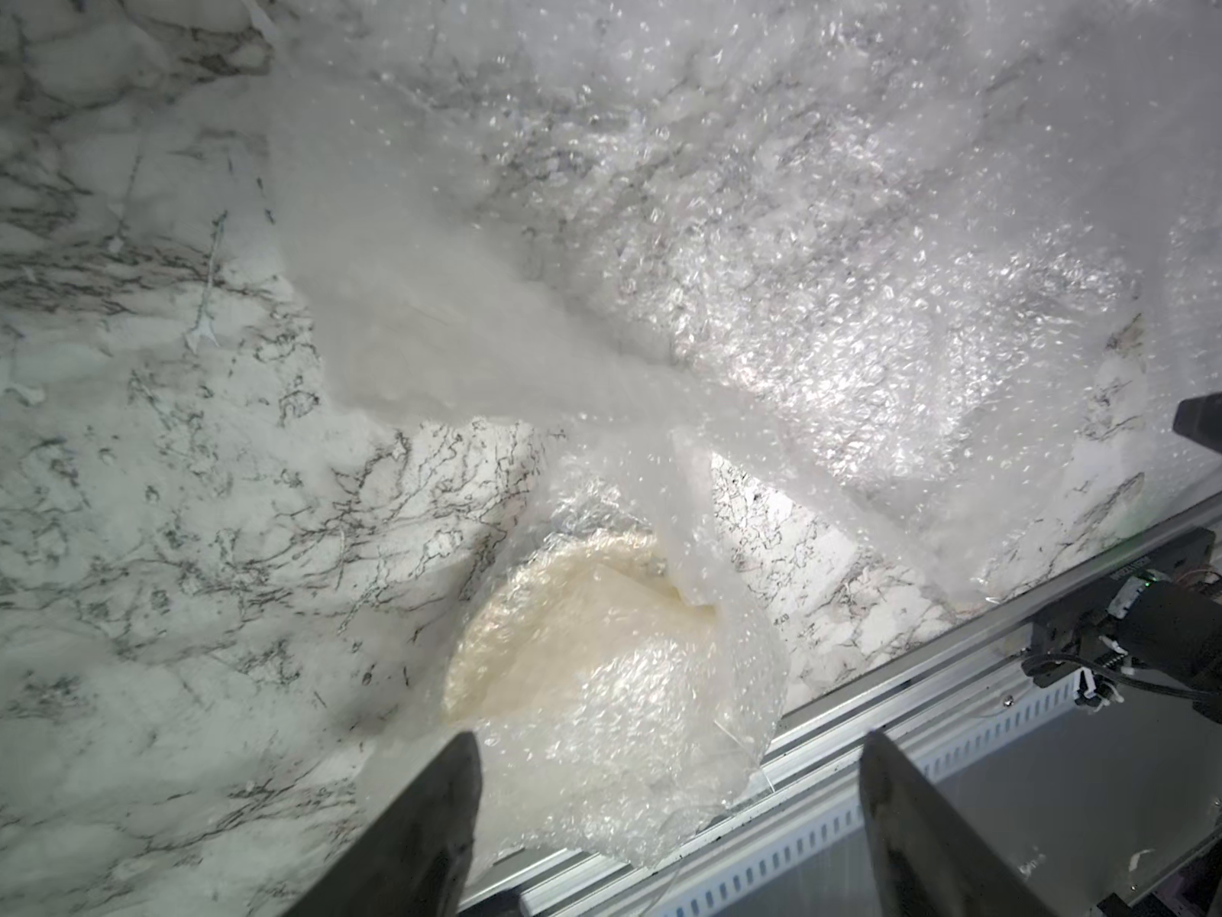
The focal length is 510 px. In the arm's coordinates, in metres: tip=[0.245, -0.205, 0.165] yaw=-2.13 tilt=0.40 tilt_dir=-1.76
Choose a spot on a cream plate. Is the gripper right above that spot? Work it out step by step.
Cream plate: pixel (585, 627)
Where the gripper would land: (532, 478)
Gap right in the picture ~ 0.013 m
Gap up in the picture ~ -0.054 m
Picture right, in the arm's axes = (cos(yaw), sin(yaw)) = (cos(-2.13), sin(-2.13)) = (-0.531, -0.848)
Picture up, in the arm's axes = (-sin(yaw), cos(yaw)) = (0.848, -0.531)
Move = gap right * picture right + gap up * picture up = 0.013 * (-0.531, -0.848) + (-0.054) * (0.848, -0.531) = (-0.053, 0.018) m
Goal = tip + move = (0.245, -0.205) + (-0.053, 0.018) = (0.192, -0.187) m
Length of the move = sqrt((-0.053)**2 + 0.018**2) = 0.056 m
Lined up (within 0.02 m)? 0.056 >= 0.02, so no
